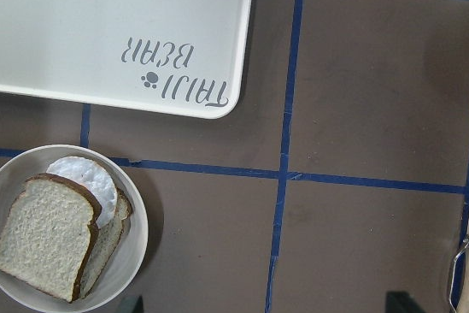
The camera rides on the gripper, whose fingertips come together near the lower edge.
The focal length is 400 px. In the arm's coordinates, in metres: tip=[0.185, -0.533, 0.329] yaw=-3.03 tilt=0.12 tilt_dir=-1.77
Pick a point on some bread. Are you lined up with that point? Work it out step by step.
Bread: at (49, 233)
Where the gripper would land: (233, 207)
Error right in the image: about -0.210 m
Error up in the image: about -0.020 m
Image right, in the arm's axes = (cos(yaw), sin(yaw)) = (cos(-3.03), sin(-3.03)) = (-0.994, -0.111)
Image up, in the arm's axes = (-sin(yaw), cos(yaw)) = (0.111, -0.994)
Move = error right * image right + error up * image up = -0.210 * (-0.994, -0.111) + (-0.020) * (0.111, -0.994) = (0.207, 0.043) m
New position = tip + move = (0.185, -0.533) + (0.207, 0.043) = (0.392, -0.490) m
Distance to move = sqrt(0.207^2 + 0.043^2) = 0.211 m
Lined up (within 0.02 m)? 0.211 >= 0.02, so no
